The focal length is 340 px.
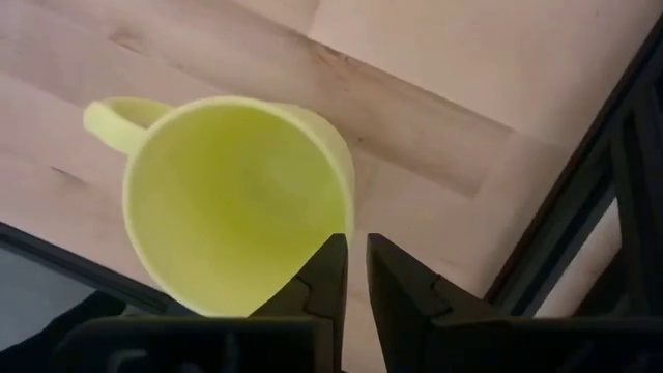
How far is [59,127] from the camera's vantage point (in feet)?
0.69

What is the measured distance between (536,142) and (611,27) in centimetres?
6.8

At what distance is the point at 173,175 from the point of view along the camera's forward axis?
0.13 metres

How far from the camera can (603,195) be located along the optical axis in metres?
0.17

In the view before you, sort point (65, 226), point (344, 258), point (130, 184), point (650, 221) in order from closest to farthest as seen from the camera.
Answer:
point (344, 258) < point (130, 184) < point (650, 221) < point (65, 226)

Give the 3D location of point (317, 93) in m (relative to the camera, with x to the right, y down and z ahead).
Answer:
(-0.006, -0.056, 0.194)

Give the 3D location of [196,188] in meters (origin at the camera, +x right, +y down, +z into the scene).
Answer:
(-0.058, -0.001, 0.148)

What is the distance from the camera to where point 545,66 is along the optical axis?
0.596 ft

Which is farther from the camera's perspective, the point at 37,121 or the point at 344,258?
the point at 37,121

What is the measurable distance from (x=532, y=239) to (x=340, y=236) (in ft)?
0.50

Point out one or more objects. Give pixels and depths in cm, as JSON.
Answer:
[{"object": "yellow-green mug", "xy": [239, 197], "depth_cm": 18.4}]

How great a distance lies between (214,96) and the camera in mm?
199

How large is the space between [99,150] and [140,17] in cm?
8.6

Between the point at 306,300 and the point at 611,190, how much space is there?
7.18 inches

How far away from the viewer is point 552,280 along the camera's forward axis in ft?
0.60

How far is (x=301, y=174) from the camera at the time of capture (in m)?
0.20

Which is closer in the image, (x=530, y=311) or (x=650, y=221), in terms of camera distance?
(x=650, y=221)

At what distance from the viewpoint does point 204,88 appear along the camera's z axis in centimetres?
19.8
